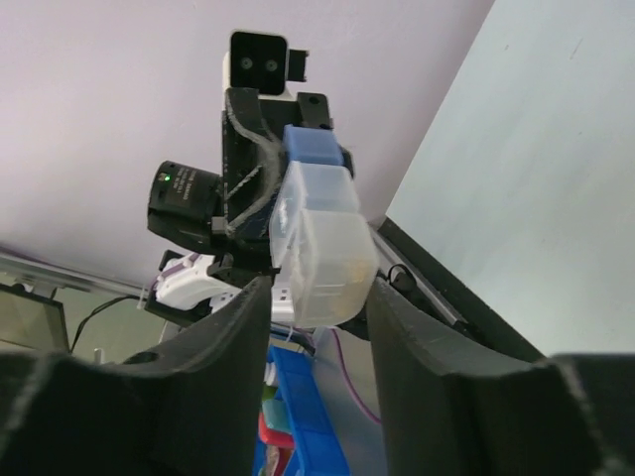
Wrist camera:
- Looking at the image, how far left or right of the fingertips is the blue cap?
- 0.3 centimeters to the left to line up with the blue cap.
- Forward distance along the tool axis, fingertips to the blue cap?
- The blue cap is 4.8 centimeters ahead.
